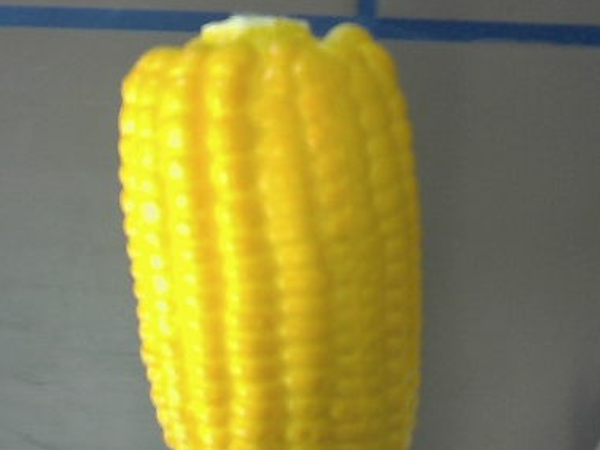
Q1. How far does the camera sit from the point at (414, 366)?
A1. 13.5 centimetres

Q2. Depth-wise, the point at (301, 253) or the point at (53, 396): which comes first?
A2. The point at (301, 253)

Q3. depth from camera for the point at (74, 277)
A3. 34.5 centimetres

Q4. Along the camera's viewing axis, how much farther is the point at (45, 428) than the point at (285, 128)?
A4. 23.7 centimetres

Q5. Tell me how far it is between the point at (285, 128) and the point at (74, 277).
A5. 25.9 centimetres

